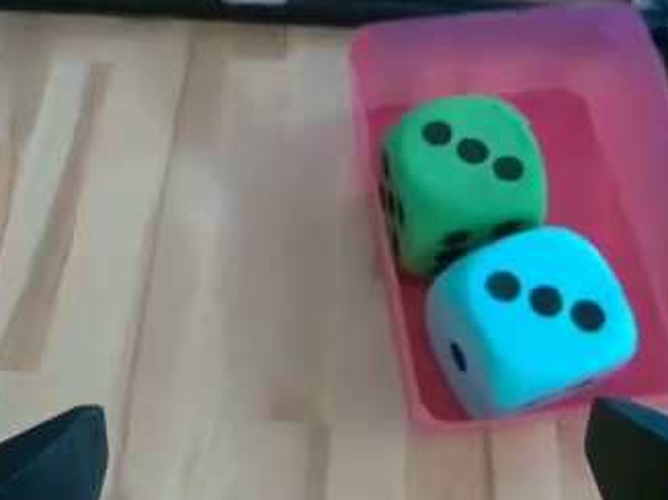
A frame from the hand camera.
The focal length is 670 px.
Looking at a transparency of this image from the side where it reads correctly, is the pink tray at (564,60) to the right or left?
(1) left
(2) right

(2)

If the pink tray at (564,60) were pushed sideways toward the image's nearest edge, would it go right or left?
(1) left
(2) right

(2)

